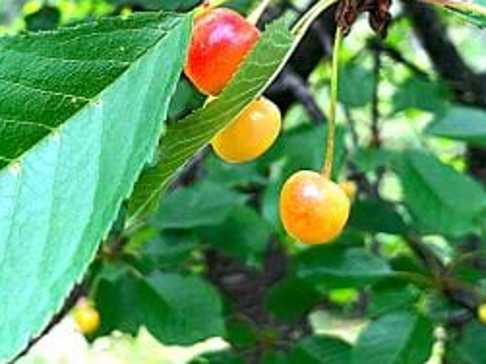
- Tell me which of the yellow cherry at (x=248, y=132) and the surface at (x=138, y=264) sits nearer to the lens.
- the yellow cherry at (x=248, y=132)
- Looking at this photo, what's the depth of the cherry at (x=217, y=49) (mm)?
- 316 mm
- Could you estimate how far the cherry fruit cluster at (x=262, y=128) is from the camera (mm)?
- 330 mm
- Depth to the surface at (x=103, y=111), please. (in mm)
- 289 mm
